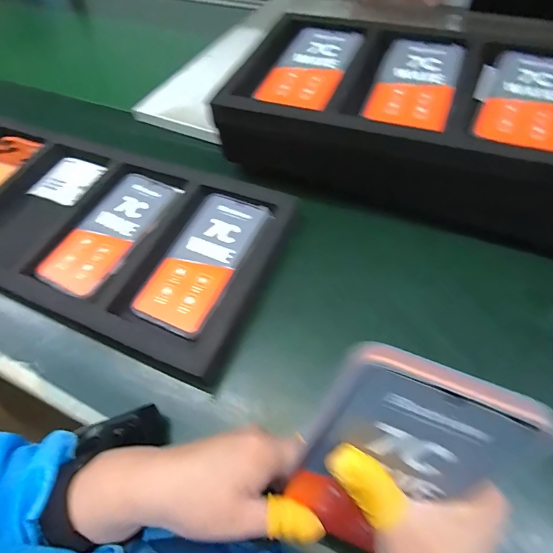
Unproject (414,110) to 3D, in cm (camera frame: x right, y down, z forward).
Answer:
(13.6, -16.3, 36.1)

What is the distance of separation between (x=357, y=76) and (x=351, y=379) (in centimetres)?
36.0

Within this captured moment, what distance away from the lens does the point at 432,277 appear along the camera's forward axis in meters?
0.399

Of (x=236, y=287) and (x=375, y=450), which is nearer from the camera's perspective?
(x=375, y=450)

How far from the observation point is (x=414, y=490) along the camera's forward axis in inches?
7.07

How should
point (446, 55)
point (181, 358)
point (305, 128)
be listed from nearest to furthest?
point (181, 358)
point (305, 128)
point (446, 55)

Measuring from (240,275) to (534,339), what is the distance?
0.939ft

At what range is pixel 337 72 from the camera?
1.344 feet

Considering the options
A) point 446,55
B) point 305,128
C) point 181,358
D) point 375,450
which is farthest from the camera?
point 446,55

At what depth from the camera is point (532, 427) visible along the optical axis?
13.3 cm

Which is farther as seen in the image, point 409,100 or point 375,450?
point 409,100

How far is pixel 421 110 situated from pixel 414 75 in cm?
6.4

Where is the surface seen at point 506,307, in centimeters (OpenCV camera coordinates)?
(22.9, 3.1, 36.6)

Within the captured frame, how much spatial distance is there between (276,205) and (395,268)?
150mm

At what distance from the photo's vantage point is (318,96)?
385 mm

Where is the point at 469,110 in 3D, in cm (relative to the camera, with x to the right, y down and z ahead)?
(18.9, -16.2, 36.0)

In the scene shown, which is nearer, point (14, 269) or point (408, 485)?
point (408, 485)

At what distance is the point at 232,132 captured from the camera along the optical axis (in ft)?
1.331

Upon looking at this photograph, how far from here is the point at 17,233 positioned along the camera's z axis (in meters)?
0.436

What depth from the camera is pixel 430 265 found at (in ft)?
1.317

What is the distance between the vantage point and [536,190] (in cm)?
33.2

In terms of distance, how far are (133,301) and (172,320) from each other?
0.046m

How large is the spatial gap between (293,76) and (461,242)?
26.1cm
